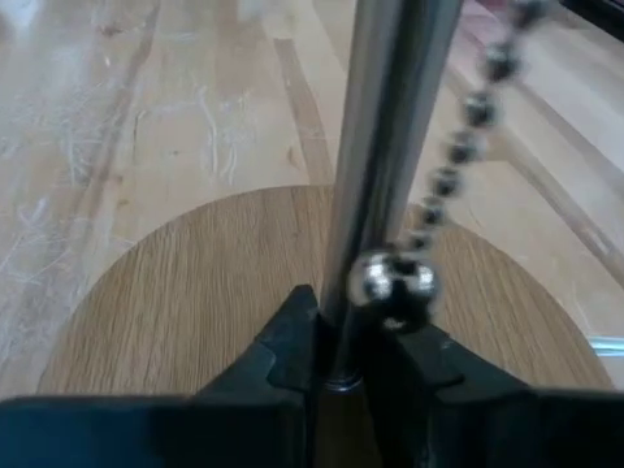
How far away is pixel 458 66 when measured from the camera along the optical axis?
1.065 feet

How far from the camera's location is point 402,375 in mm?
67

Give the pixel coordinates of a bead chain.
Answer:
(454,143)

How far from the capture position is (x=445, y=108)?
0.901ft

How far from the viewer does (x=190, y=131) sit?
23.2 cm

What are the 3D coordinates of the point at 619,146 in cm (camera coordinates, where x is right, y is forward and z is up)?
(19.0, 25.9, 5.4)

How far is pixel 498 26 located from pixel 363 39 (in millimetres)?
420

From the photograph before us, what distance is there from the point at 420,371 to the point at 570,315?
5.27 inches

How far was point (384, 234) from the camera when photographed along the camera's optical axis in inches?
2.81

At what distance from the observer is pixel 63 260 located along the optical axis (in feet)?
0.530

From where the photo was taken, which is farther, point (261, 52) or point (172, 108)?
point (261, 52)

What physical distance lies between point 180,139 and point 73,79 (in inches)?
4.07

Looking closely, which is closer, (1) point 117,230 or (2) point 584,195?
(1) point 117,230

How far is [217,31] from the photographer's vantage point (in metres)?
0.340

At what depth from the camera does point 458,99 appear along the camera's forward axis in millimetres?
285

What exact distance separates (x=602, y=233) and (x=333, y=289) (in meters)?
0.179

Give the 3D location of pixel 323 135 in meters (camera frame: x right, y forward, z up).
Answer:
(0.006, 0.240, 0.057)

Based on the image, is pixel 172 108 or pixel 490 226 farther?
pixel 172 108
